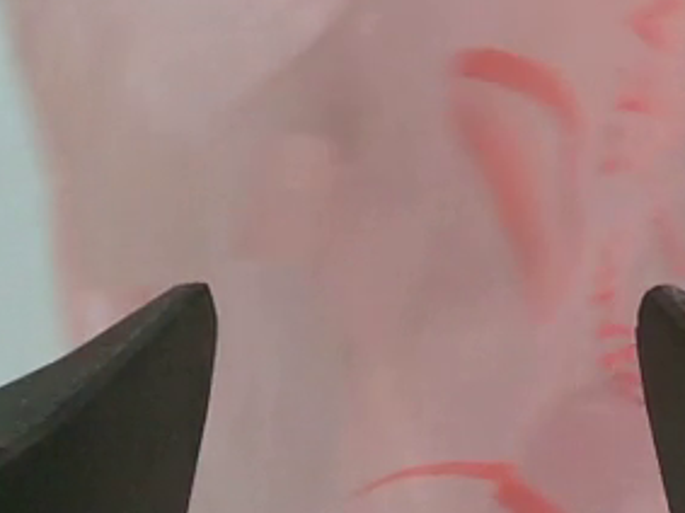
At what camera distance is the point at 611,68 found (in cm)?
36.7

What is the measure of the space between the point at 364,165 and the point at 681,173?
12.7cm

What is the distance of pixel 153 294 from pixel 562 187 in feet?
0.527

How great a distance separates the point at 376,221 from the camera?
0.366m

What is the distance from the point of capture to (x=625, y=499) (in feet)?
1.218

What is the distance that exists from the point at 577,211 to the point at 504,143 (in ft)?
0.130

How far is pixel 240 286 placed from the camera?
35.8 centimetres

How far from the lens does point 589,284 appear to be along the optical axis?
36.9 cm

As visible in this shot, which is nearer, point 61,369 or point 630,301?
point 61,369

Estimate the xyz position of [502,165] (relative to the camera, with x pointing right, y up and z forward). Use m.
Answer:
(0.063, 0.036, 0.366)

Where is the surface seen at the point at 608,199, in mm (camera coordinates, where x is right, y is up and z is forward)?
(106, 23, 368)

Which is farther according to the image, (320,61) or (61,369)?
(320,61)

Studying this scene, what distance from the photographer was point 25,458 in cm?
8.7

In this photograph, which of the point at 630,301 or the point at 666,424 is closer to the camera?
the point at 666,424

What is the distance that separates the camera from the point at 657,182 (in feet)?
1.209

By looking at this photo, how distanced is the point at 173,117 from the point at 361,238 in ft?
0.273

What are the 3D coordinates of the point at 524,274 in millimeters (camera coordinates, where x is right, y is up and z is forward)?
(72, -7, 369)

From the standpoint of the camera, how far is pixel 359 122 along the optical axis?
361mm

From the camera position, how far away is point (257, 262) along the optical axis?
0.359 metres

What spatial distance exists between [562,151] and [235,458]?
0.171 meters

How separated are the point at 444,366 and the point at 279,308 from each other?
0.067m
